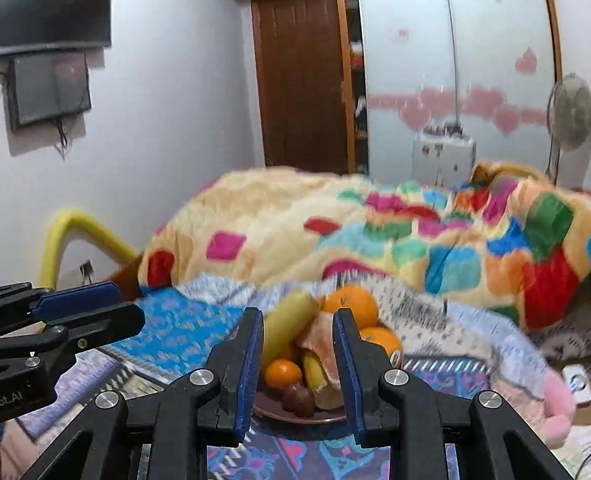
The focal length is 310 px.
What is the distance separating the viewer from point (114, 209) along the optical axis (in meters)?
1.385

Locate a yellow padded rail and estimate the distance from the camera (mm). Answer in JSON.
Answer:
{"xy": [61, 229], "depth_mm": 1041}

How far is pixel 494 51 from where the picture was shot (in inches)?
56.62

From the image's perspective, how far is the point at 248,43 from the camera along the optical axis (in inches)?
96.75

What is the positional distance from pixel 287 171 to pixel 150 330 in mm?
849

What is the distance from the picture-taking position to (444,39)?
5.052ft

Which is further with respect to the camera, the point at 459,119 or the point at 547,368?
the point at 459,119

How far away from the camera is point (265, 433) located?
0.819ft

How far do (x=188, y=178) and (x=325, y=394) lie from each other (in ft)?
6.393

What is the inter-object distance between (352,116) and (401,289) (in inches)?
68.31

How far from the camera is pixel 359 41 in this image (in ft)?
5.782

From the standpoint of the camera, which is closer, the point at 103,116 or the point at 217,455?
the point at 217,455

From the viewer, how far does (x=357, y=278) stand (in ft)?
1.721

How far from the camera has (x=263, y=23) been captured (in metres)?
2.340

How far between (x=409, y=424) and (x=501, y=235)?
0.797 metres

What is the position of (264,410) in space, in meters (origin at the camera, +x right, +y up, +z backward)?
(-0.028, -0.154, -0.253)

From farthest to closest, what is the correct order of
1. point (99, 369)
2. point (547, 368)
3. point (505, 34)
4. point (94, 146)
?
1. point (505, 34)
2. point (94, 146)
3. point (547, 368)
4. point (99, 369)

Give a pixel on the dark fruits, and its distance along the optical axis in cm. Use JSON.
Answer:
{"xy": [297, 397], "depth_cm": 25.4}

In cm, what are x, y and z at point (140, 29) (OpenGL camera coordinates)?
(-87.1, 119.5, -131.8)
